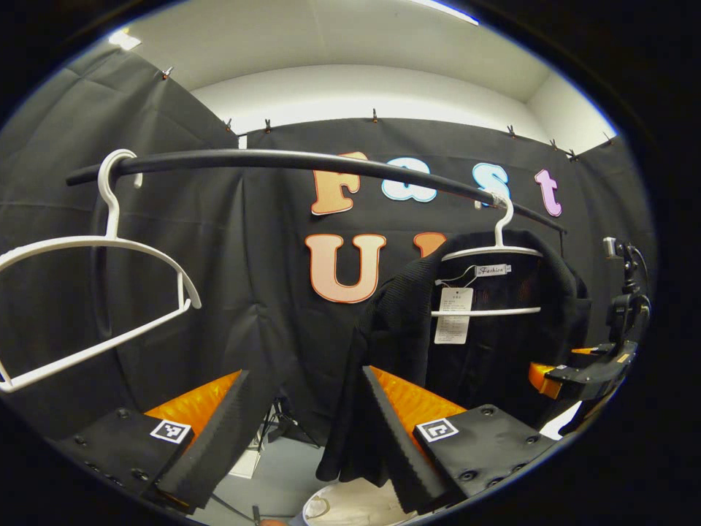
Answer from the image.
what depth is the curved black rail at pixel x=292, y=159 at
Measure in inches. Number only.
7.8
What is the depth value of pixel x=142, y=302? Measure in inches. Number only.
15.9
What's the distance from my viewpoint to pixel x=162, y=126? Measure in inches. Number only.
17.6
